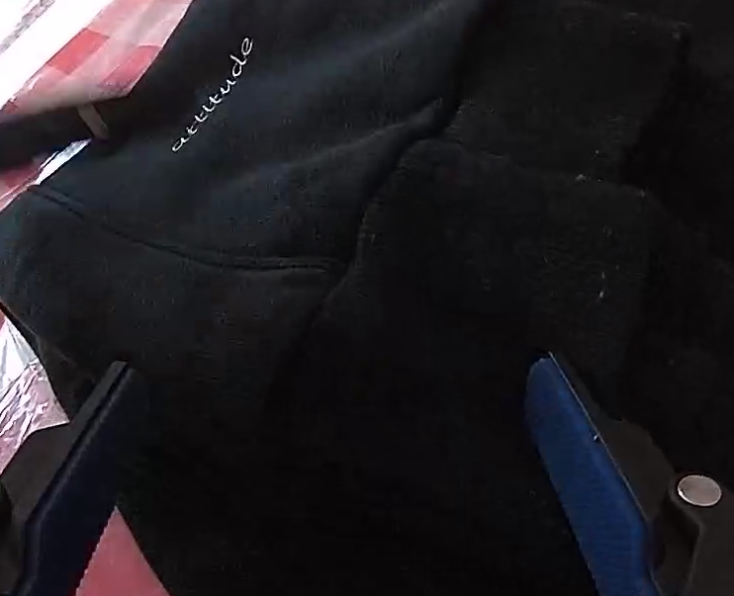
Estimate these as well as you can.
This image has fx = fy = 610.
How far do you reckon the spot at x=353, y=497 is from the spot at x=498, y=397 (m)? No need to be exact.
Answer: 0.04 m or so.
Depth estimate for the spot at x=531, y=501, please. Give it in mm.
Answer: 129 mm, roughly.
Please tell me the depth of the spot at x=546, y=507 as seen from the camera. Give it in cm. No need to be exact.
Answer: That's 13 cm.
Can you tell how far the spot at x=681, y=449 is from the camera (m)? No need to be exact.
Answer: Depth: 0.12 m.
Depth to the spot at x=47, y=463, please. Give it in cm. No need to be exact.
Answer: 8 cm, roughly.
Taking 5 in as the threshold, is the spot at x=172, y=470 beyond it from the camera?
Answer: Yep.
